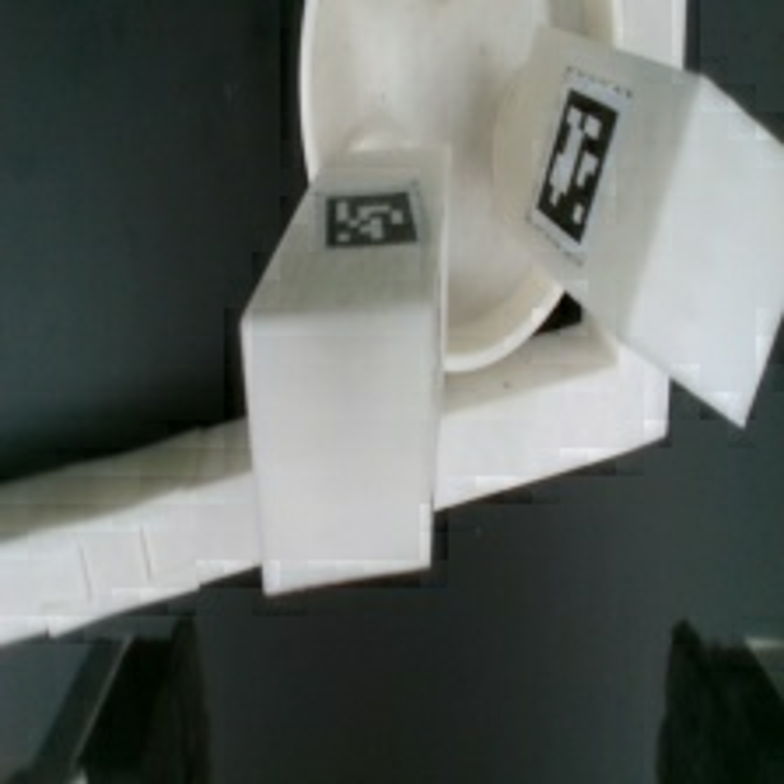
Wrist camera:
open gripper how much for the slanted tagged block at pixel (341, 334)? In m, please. It's about 0.036 metres across.
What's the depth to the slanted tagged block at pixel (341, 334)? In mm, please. It's roughly 101 millimetres from the lens.
